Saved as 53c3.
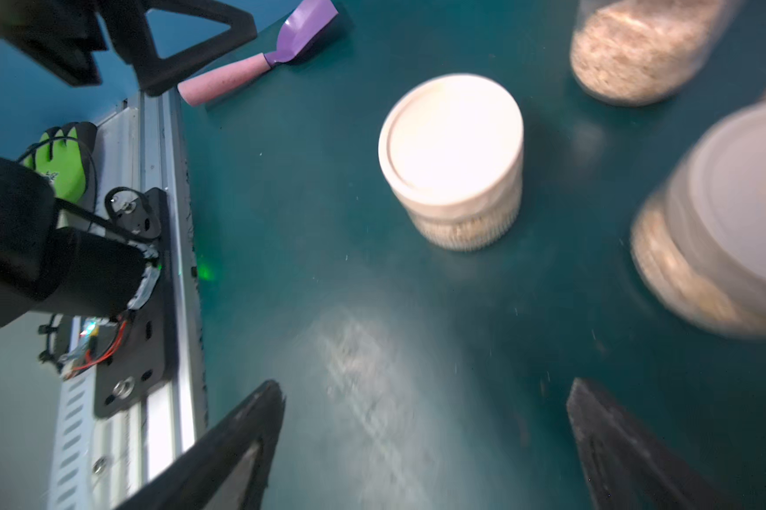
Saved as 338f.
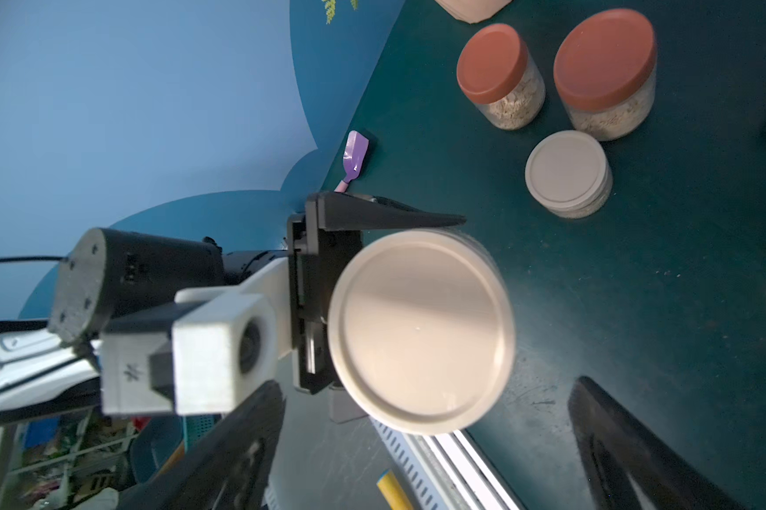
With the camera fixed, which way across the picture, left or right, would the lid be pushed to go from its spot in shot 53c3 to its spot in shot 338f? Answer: Right
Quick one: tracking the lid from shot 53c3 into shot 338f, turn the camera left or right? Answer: Right
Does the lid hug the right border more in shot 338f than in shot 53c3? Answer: Yes
